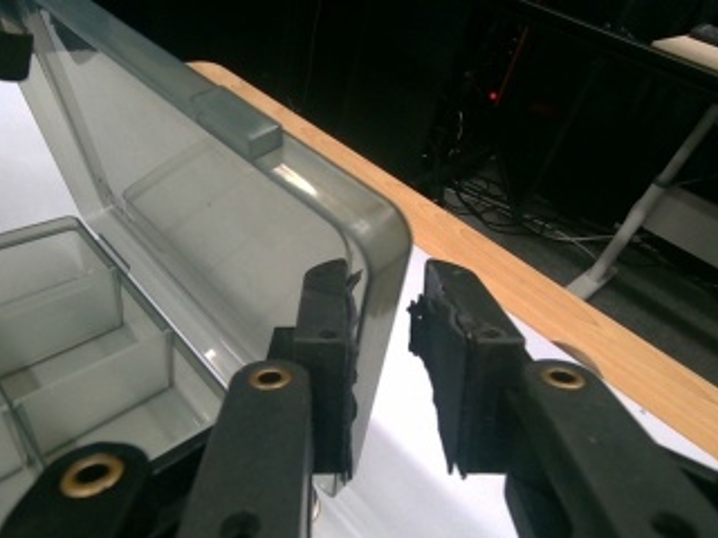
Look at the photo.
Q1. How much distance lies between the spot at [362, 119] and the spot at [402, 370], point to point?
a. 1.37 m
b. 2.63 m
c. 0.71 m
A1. a

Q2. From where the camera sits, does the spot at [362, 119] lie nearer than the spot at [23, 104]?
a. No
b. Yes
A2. a

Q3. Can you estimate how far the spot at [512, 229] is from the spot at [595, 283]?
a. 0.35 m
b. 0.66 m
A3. a

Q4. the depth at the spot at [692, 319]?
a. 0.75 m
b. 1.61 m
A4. b

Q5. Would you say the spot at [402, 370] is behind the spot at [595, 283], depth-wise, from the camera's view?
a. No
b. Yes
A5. a

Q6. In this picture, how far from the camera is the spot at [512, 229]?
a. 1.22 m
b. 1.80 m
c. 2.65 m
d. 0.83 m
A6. b

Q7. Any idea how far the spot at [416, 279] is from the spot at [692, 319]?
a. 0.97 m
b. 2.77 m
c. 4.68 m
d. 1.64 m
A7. d

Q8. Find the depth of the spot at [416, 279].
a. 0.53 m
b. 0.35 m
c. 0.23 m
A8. b

